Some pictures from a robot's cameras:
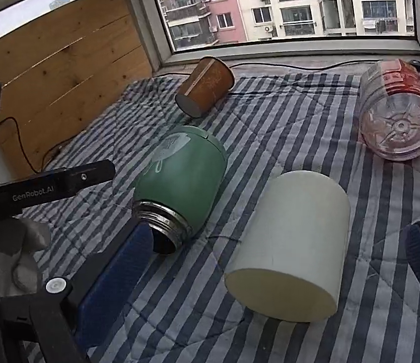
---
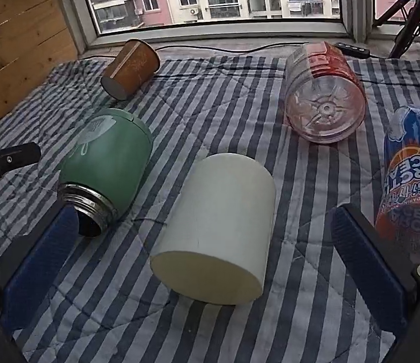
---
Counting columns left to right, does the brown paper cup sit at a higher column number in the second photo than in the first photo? no
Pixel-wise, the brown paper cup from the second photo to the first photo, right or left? right
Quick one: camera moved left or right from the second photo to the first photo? left
